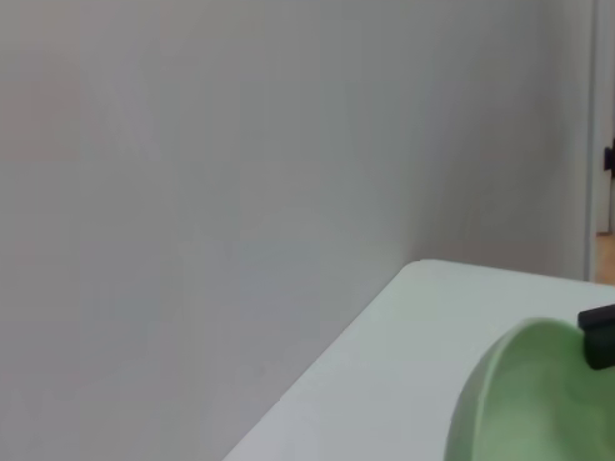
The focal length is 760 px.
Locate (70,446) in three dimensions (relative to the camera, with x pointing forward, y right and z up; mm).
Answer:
(510, -157, -143)

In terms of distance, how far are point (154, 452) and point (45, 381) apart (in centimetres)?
13.3

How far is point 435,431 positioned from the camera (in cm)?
68.0

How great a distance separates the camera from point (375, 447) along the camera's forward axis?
2.203 feet

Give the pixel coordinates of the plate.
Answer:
[570,447]

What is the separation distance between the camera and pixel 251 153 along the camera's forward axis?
655 millimetres

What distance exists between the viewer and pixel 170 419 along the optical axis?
0.60 m

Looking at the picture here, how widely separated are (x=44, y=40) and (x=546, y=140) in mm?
1251

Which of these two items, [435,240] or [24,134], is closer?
[24,134]

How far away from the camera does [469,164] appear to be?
1152 mm

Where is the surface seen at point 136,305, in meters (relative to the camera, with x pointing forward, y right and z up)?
(0.549, -0.122, -0.054)

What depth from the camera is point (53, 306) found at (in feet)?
1.58

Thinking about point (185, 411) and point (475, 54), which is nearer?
point (185, 411)

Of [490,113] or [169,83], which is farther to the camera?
[490,113]

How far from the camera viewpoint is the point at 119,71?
51.0cm

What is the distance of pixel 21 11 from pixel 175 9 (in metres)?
0.13

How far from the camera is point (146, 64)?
1.744ft

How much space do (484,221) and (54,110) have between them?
89.5 cm
